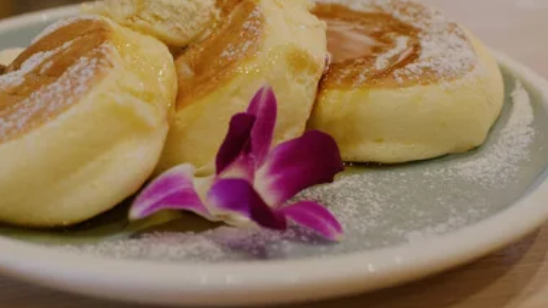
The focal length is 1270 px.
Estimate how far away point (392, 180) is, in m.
0.427
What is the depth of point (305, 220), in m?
0.386
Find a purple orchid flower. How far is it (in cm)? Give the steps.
Location: (253, 177)
Edge pixels: (134, 199), (342, 163)
Size in the image = √((342 - 134)² + (199 - 163)²) = 211 px
True size ≈ 6.6 cm
Distance = focal length × true size / size in the image = 1270 × 6.6 / 211 = 39.7 cm
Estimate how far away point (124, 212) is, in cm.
40.8
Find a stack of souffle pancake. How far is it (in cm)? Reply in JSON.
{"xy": [192, 91], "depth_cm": 42.3}
